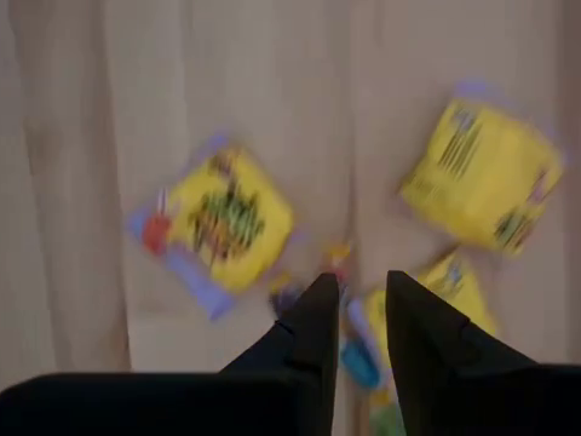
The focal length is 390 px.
Operator: Is point 33,189 set back farther from the camera than point 333,317? Write 1 for yes and 0 for no.
Robot: 1
Operator: i need the depth for point 38,63
[millimeters] Leave out the unit.
Robot: 223
Operator: Need depth of point 343,183 from the camera. [millimeters] Leave out the unit.
Robot: 221
